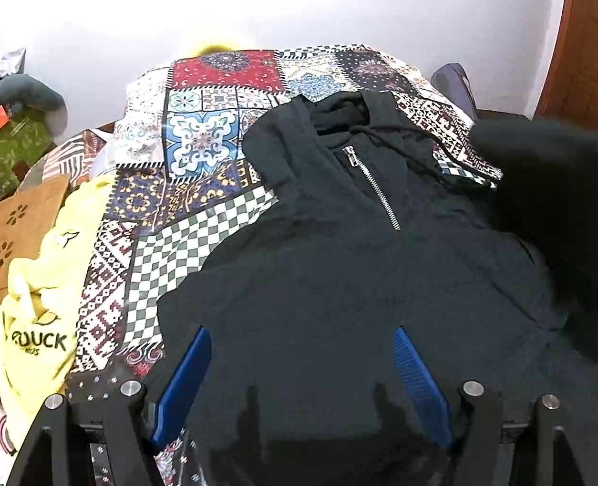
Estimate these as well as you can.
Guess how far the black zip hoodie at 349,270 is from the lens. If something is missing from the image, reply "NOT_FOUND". Somewhere near 263 millimeters.
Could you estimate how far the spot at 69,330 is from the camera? 255 millimeters from the camera.
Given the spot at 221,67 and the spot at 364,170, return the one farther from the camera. The farther one is the spot at 221,67.
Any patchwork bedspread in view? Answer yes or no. yes
